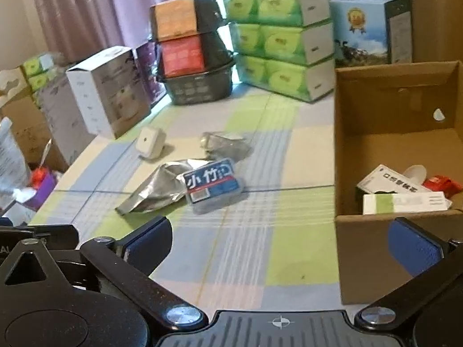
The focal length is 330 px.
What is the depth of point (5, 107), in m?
1.06
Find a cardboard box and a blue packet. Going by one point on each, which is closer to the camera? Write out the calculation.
Cardboard box: at (107, 84), depth ≈ 67.9 cm
Blue packet: at (213, 186), depth ≈ 48.2 cm
Compare the depths: 48.2 < 67.9
Answer: blue packet
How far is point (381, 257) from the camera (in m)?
0.27
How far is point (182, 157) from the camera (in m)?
0.62
